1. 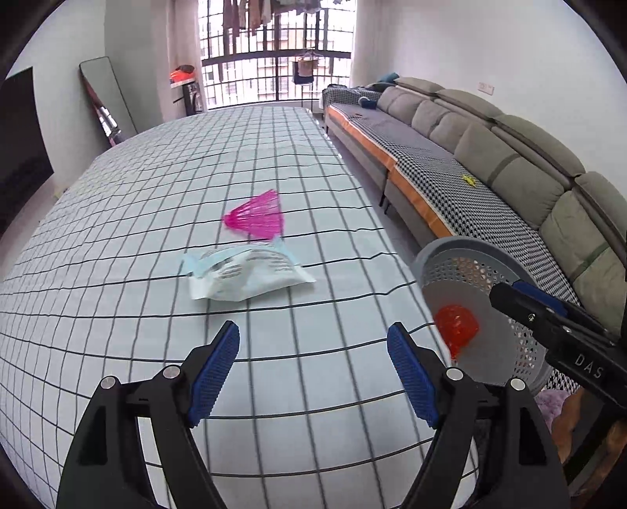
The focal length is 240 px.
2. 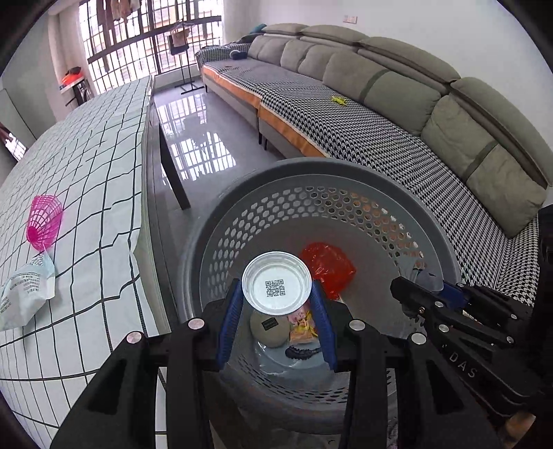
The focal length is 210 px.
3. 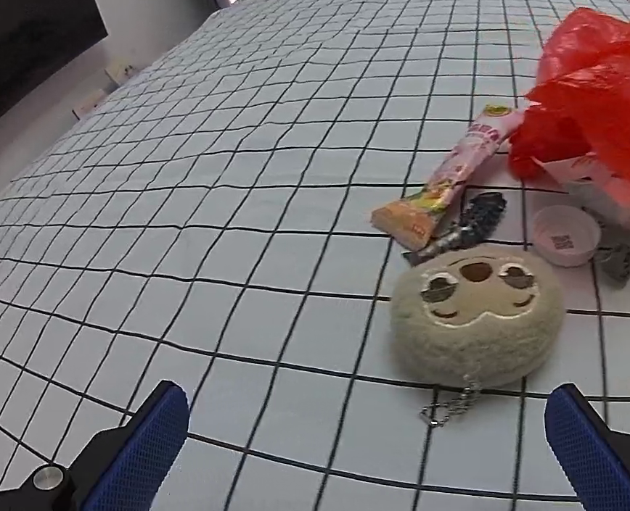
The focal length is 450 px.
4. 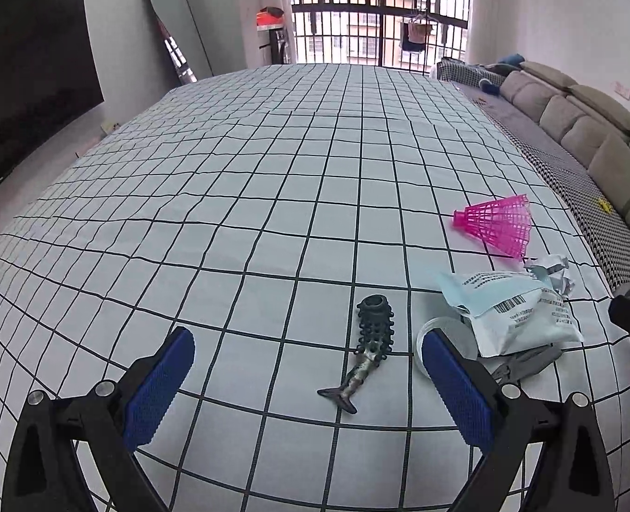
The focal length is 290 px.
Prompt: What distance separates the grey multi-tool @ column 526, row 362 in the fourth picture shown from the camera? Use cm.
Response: about 12.6 cm

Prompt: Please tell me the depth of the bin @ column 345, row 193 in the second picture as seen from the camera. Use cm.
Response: about 25.1 cm

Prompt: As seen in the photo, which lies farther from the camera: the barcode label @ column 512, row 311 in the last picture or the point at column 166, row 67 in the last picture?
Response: the point at column 166, row 67 in the last picture

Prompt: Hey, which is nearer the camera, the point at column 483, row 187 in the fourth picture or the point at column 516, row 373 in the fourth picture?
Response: the point at column 516, row 373 in the fourth picture

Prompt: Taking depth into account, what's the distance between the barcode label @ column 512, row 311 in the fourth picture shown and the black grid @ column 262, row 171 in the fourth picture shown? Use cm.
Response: about 26.9 cm

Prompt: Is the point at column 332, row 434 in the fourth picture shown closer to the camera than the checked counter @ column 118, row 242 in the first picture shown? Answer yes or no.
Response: yes

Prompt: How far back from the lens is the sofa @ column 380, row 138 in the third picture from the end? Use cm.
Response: about 76.6 cm

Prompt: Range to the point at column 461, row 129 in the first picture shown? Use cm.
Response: about 125.5 cm

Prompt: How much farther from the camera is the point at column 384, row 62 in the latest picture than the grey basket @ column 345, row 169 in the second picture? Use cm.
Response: 278.7 cm

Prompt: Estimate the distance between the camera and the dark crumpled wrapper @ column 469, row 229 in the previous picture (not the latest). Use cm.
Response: about 23.3 cm

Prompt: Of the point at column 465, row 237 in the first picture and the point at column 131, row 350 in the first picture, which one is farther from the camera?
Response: the point at column 465, row 237 in the first picture

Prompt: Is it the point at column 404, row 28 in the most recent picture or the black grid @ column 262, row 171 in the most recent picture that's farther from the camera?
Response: the point at column 404, row 28 in the most recent picture

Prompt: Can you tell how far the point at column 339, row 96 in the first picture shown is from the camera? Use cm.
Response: about 218.9 cm

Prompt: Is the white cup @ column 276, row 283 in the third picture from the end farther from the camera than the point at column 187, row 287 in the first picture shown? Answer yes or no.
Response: no

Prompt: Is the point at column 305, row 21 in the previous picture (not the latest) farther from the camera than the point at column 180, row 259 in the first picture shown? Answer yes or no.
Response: yes

